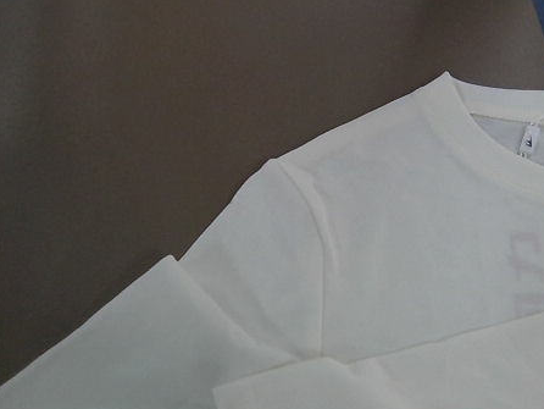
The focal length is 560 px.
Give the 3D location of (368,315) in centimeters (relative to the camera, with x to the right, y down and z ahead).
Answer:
(5.1, 5.9, 29.8)

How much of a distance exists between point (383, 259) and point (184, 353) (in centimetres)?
11.8

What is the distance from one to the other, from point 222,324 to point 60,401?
87mm

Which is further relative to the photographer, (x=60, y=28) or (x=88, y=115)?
(x=60, y=28)

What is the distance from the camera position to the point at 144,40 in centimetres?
38.8

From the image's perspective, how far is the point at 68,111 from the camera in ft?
1.190

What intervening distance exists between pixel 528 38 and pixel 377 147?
144mm

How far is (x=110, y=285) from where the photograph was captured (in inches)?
12.26

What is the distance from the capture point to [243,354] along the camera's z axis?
0.291 meters

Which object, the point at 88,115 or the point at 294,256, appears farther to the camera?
the point at 88,115

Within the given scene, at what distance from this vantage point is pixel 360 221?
12.74 inches

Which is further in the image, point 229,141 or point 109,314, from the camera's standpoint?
point 229,141

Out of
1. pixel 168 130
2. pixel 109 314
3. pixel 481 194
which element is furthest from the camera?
pixel 168 130

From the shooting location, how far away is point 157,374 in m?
0.289

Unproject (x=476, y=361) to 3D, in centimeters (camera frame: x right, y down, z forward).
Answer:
(10.4, 8.0, 28.6)

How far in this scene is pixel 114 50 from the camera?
385 mm

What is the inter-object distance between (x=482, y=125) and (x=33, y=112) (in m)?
0.285

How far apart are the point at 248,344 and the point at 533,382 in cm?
14.5

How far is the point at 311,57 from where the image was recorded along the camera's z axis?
379 mm

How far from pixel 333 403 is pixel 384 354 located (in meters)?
0.036

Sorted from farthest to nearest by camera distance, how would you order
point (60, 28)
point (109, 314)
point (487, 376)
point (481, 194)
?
point (60, 28), point (481, 194), point (109, 314), point (487, 376)

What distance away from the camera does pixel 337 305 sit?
0.988ft

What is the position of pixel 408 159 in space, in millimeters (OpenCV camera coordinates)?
(83, -28, 342)
